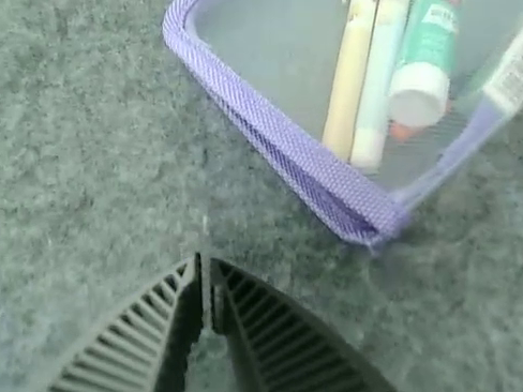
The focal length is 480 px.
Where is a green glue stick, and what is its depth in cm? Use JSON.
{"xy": [420, 81], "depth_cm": 16.3}
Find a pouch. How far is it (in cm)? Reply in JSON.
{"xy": [256, 27], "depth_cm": 20.5}
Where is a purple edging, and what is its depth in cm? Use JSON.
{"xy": [358, 210], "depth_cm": 14.9}
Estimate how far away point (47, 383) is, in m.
0.08
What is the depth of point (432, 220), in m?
0.18
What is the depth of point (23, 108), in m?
0.18
